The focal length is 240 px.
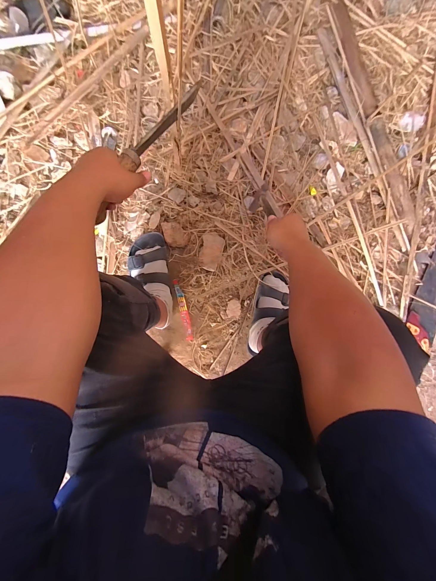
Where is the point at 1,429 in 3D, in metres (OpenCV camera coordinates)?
(-0.157, 0.102, 0.173)

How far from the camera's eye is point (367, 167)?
72.1 centimetres

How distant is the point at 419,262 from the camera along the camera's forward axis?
0.768m

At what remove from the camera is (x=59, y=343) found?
0.686ft

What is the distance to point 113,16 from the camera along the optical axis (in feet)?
1.895

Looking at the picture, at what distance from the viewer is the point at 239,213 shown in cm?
68.8

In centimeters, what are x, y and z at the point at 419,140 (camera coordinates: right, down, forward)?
(60.8, -45.5, 72.1)

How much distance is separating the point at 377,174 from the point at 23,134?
37.79 inches

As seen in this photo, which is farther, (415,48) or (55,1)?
(415,48)

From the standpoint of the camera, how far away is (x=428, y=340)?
2.559 feet

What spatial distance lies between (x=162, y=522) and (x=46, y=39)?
97.3cm

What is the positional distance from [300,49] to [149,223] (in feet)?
2.120

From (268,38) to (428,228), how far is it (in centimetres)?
73.7

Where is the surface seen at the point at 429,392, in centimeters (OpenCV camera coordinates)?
(72.4, 34.9, 81.8)

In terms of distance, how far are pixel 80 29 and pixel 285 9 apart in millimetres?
533

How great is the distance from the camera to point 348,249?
741mm

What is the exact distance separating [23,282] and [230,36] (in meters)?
0.814

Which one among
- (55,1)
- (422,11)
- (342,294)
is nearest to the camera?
(342,294)

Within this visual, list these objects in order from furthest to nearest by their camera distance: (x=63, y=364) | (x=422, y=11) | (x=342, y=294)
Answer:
(x=422, y=11)
(x=342, y=294)
(x=63, y=364)

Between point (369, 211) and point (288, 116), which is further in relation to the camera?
point (369, 211)

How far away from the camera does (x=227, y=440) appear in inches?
11.53

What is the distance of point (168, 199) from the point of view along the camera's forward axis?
2.186 ft

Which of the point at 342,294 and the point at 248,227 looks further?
the point at 248,227
